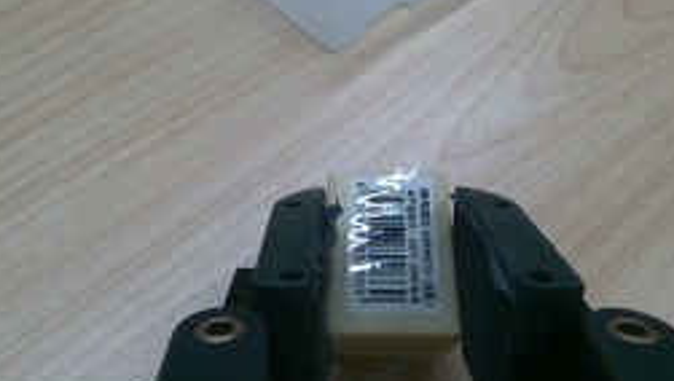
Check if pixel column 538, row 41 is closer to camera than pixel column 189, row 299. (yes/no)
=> No.
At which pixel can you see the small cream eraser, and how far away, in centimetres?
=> column 388, row 258, 9 cm
